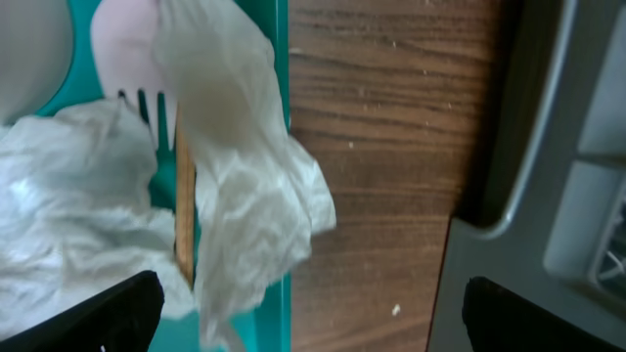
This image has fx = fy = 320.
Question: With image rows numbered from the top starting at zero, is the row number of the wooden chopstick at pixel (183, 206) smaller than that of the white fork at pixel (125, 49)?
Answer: no

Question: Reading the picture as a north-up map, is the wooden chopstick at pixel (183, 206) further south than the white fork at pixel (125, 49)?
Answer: yes

